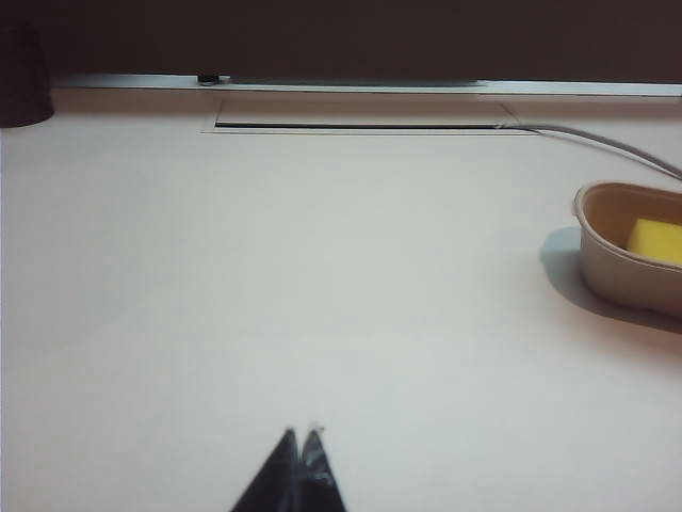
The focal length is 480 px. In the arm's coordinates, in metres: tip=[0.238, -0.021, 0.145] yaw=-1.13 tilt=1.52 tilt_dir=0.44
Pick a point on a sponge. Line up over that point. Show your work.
Sponge: at (654, 239)
Where the gripper would land: below the picture
Error right in the picture ≈ 0.218 m
Error up in the picture ≈ 0.229 m
Picture right, in the arm's axes = (cos(yaw), sin(yaw)) = (cos(-1.13), sin(-1.13)) = (0.427, -0.904)
Picture up, in the arm's axes = (-sin(yaw), cos(yaw)) = (0.904, 0.427)
Move = error right · picture right + error up · picture up = 0.218 · (0.427, -0.904) + 0.229 · (0.904, 0.427) = (0.300, -0.099) m
Target = tip + move = (0.238, -0.021) + (0.300, -0.099) = (0.538, -0.120) m
Length of the move = √(0.300² + (-0.099)²) = 0.316 m
Lined up before moving (within 0.02 m)? 0.316 ≥ 0.02, so no
